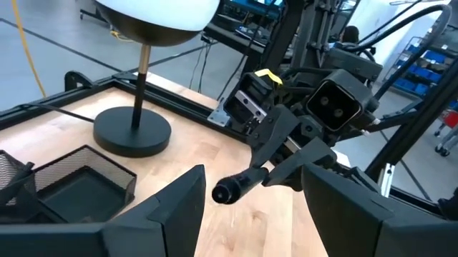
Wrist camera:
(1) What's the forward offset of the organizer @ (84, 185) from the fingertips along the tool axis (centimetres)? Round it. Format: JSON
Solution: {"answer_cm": 21}
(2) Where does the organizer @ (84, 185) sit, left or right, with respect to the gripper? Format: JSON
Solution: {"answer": "left"}
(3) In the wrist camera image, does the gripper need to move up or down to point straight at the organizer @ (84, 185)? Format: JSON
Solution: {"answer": "down"}
